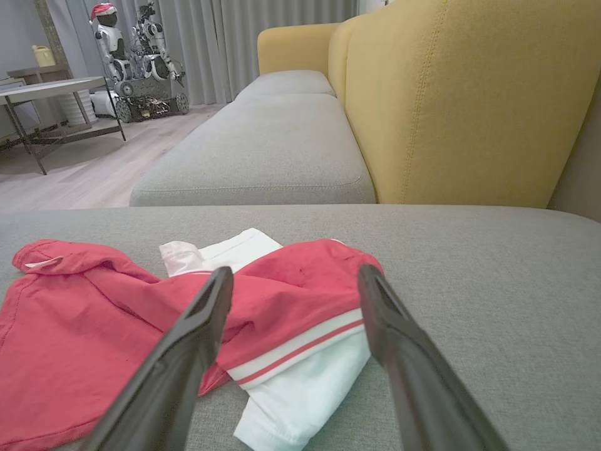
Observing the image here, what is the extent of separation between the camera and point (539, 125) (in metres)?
0.518

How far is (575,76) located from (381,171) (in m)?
0.338

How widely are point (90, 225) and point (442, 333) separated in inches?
19.30

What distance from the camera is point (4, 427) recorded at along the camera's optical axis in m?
0.194

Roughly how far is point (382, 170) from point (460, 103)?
0.673 feet

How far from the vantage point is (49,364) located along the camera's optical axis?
236mm

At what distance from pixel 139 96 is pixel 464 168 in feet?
10.990

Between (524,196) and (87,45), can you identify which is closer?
(524,196)

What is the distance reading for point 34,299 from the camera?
11.53 inches

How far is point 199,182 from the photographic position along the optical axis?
0.682 meters

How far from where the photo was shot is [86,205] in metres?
1.425

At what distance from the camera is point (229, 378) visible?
22.4cm

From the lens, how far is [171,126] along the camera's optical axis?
109.87 inches

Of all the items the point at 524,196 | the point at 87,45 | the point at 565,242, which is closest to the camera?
the point at 565,242

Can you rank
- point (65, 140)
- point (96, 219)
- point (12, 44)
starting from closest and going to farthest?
point (96, 219) < point (65, 140) < point (12, 44)

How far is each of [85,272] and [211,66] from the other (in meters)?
3.787

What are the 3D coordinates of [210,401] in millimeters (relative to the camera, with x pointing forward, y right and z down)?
(210, -65, 127)

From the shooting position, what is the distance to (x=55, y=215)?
1.666 feet

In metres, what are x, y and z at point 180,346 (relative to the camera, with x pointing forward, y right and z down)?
(0.073, -0.030, 0.030)

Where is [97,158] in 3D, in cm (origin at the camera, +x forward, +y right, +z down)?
(207.8, -138.5, -45.9)

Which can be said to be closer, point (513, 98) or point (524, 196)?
point (513, 98)

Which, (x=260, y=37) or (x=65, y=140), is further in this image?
(x=260, y=37)

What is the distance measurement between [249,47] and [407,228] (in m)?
3.667
